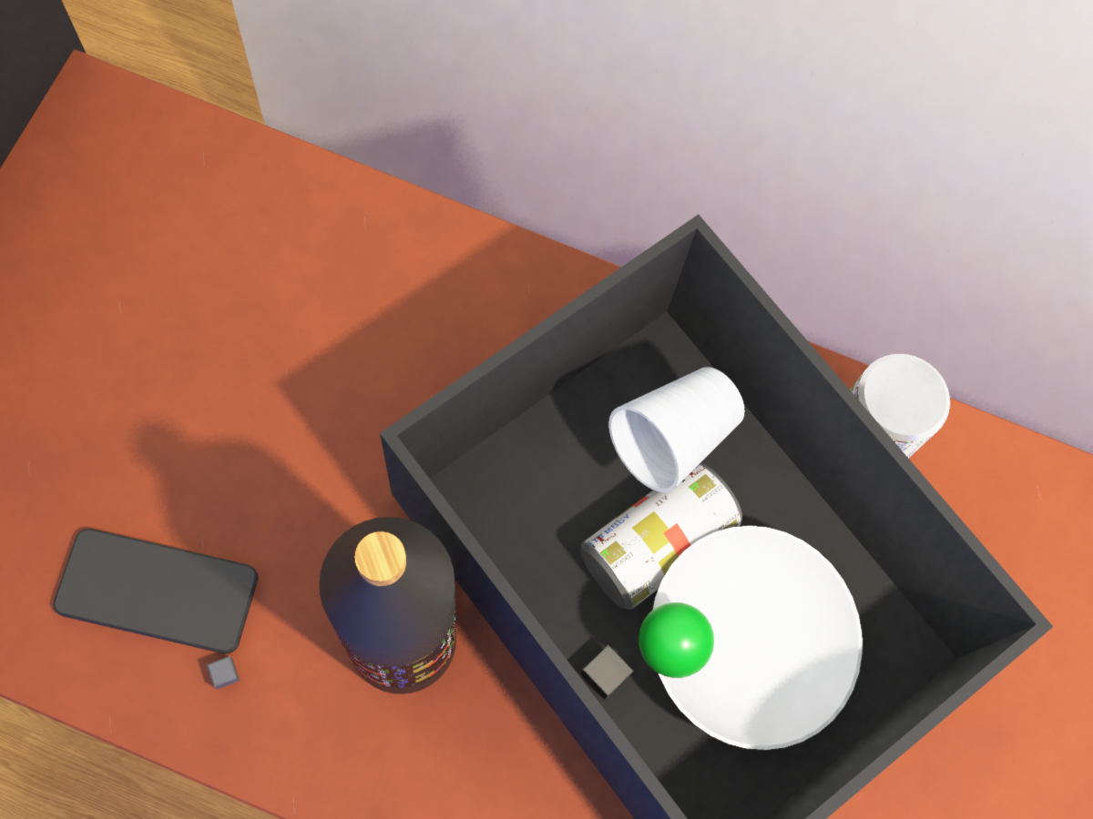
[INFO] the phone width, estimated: 73 millimeters.
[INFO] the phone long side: 152 millimeters.
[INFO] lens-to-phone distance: 1116 millimeters.
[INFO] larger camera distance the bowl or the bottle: The bowl.
